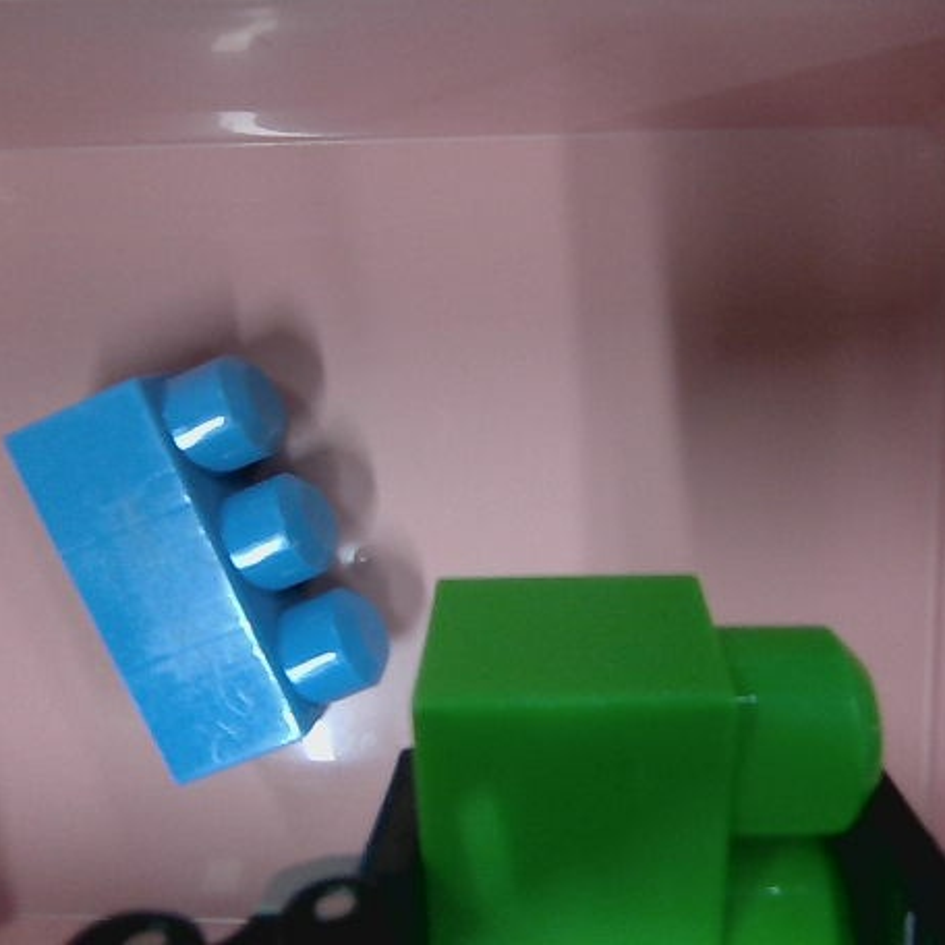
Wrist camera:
Distance of the block at column 193, row 560 from the lens in centimeters?

23.4

Need to know how long the block at column 193, row 560 is before moving on. Measure in centimeters.

9.6

